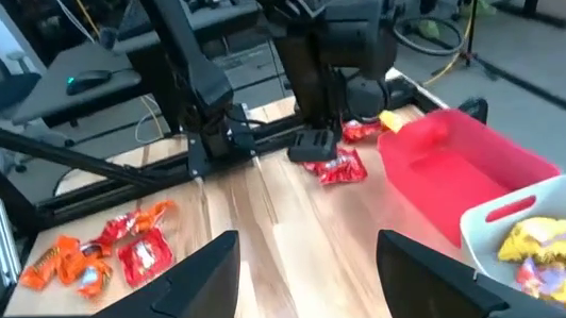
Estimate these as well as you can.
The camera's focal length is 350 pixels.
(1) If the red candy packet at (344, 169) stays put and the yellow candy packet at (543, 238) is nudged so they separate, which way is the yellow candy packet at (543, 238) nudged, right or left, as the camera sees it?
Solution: right
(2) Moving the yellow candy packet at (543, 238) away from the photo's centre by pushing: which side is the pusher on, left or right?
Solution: left
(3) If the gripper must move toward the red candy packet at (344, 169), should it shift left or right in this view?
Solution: right
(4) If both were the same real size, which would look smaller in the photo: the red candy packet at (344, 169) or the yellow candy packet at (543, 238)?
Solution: the red candy packet
